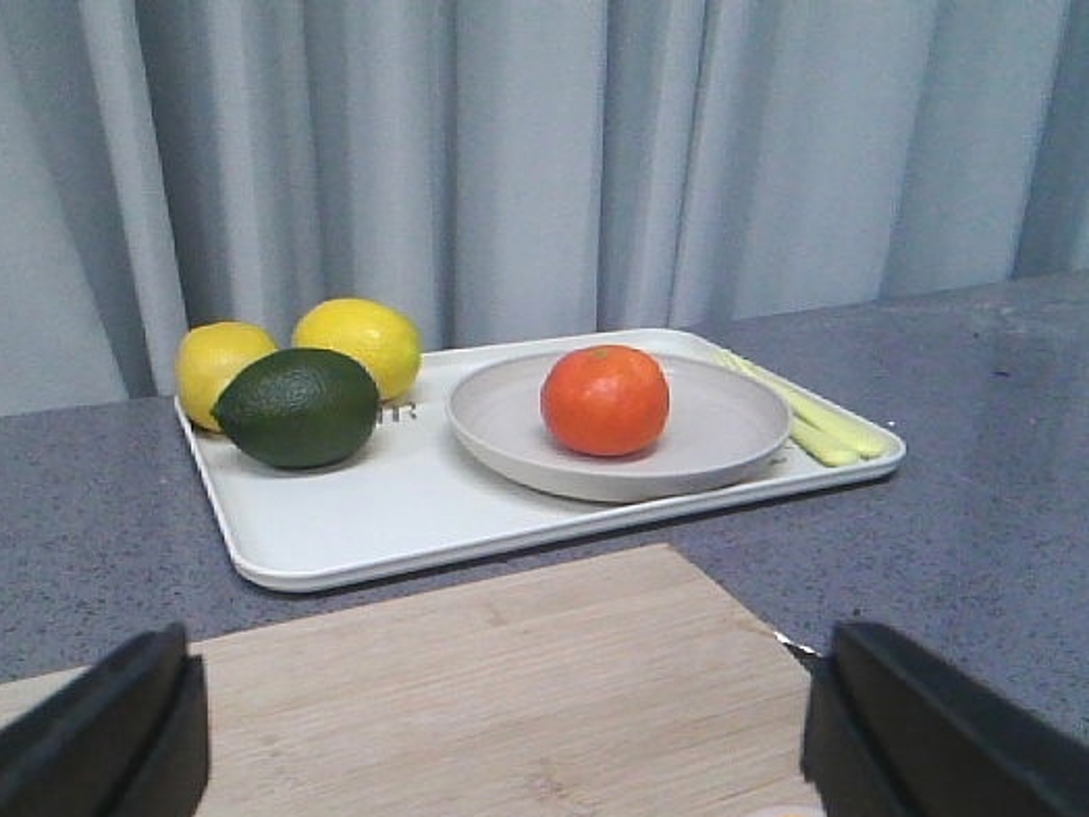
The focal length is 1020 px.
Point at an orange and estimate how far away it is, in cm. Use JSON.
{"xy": [605, 393], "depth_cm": 54.3}
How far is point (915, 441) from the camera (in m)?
0.622
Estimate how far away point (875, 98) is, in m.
0.852
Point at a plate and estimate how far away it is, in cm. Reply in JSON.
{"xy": [726, 427], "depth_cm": 62.1}
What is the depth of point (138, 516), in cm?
50.8
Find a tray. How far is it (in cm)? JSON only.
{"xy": [412, 508], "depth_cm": 52.0}
